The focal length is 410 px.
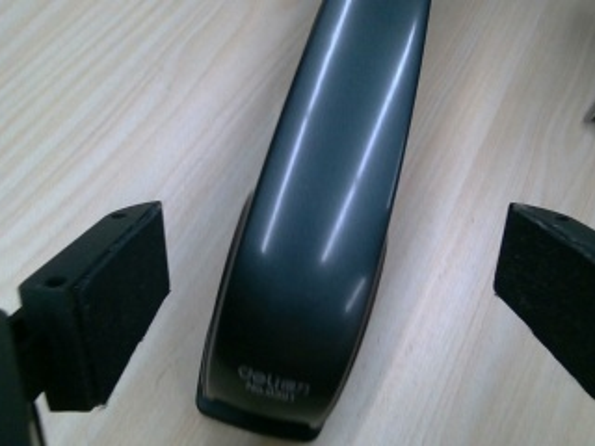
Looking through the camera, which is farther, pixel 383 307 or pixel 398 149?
pixel 383 307

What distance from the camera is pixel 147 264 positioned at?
0.299 feet

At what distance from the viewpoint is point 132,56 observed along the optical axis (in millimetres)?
208

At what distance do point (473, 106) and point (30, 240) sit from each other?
226 millimetres

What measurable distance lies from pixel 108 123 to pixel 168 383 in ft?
0.400

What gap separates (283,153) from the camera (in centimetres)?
10.8

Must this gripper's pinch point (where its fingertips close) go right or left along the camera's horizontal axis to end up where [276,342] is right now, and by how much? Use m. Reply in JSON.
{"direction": "left", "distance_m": 0.018}

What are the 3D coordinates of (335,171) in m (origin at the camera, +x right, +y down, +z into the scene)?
(0.010, -0.013, 0.106)

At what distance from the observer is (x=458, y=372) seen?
0.550 ft

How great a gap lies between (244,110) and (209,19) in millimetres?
63

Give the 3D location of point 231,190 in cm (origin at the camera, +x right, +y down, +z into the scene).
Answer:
(-3.0, -1.5, 18.7)

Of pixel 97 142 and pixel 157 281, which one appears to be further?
pixel 97 142

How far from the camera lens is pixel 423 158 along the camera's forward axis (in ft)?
0.671

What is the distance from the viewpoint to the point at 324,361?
0.365ft

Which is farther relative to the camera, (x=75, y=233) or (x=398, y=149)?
(x=75, y=233)

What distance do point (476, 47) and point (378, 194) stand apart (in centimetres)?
18.3

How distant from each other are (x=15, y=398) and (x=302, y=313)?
6.7 centimetres

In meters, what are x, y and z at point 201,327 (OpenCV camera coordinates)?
(-0.039, 0.042, 0.164)

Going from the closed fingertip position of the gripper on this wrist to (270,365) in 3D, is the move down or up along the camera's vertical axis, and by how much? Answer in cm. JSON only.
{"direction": "down", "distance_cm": 3.7}

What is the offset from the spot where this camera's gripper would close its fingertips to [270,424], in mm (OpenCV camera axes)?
(-22, 71, 35)

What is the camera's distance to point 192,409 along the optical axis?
152 mm

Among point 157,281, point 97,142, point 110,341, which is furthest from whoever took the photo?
point 97,142

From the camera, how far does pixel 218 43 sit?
21.7cm

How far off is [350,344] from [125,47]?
190 mm

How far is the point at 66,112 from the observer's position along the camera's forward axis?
193 millimetres

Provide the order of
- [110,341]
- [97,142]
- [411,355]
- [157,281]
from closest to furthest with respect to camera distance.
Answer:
[110,341], [157,281], [411,355], [97,142]

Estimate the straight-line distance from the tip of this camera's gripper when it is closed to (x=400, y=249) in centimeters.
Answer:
8.3
